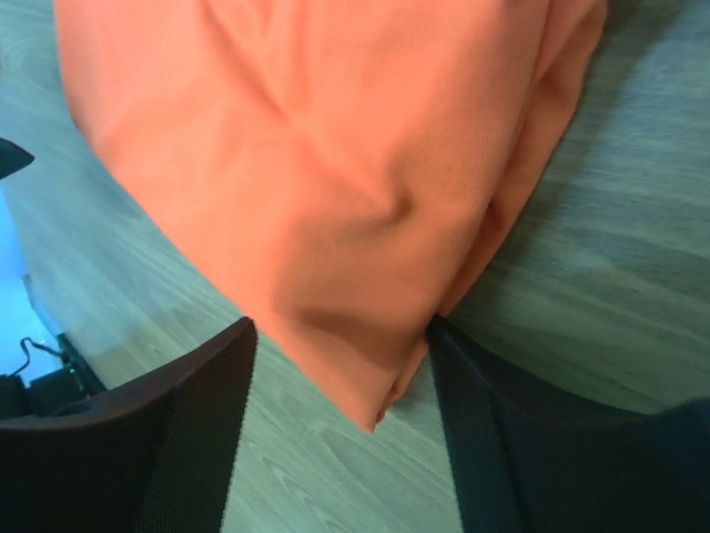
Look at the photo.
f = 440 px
Report the depth value at the spot at (x=407, y=142). Tell me briefly. Close to 9.7 centimetres.
Calculate the distance from the spot at (x=601, y=56) to the spot at (x=161, y=451). Tell me briefly. approx 12.2 centimetres
Who's closer to the camera, the spot at (x=669, y=321) or the spot at (x=427, y=348)? Answer in a sentence. The nearer one is the spot at (x=669, y=321).
I need to know: is the spot at (x=601, y=56) over 20 centimetres from the camera? Nope.
Which object has the greater depth, the spot at (x=161, y=451) or the spot at (x=653, y=282)? Answer in a sentence. The spot at (x=653, y=282) is deeper.
I want to know how far the spot at (x=622, y=114) is from the camera. Answer in a sentence. It's about 9.6 centimetres away.
